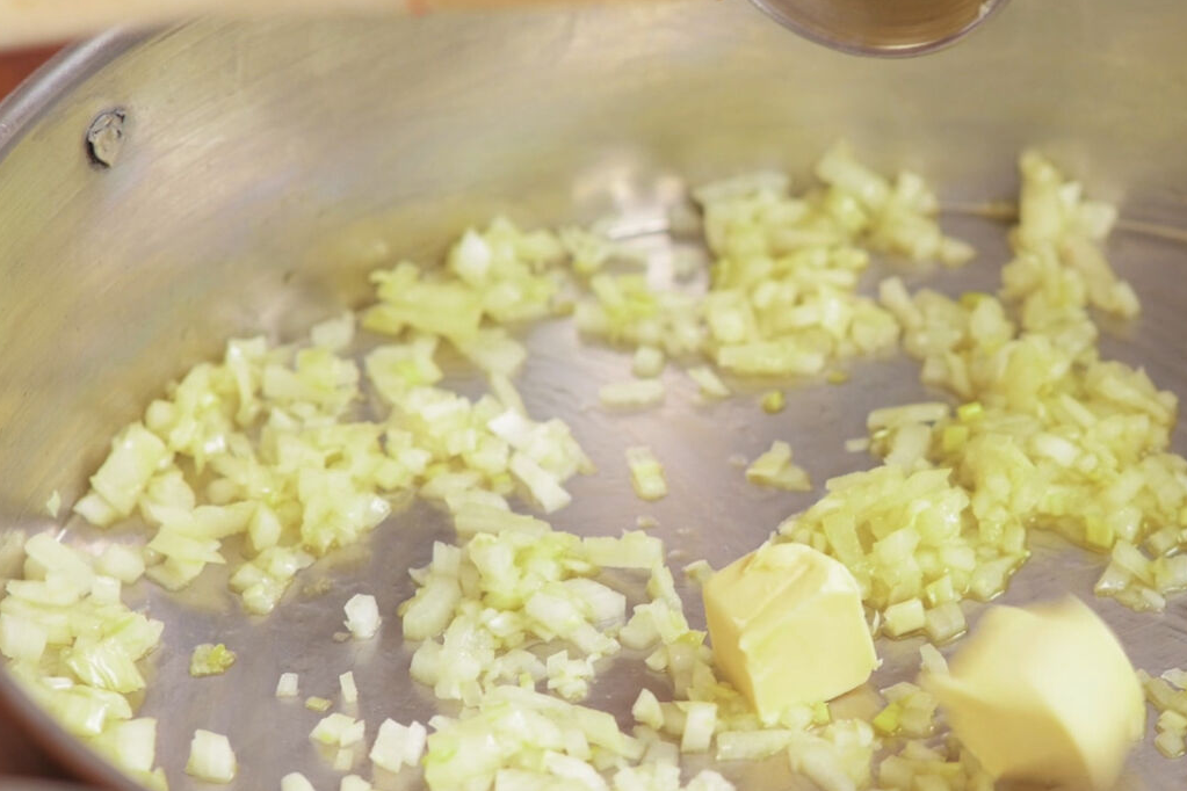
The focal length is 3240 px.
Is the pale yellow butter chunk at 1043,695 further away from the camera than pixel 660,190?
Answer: No
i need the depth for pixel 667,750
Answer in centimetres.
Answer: 51.3cm
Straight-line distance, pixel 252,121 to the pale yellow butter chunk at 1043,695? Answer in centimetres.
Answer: 18.7cm
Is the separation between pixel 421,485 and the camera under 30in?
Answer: Yes
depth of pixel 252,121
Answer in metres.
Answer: 0.571m
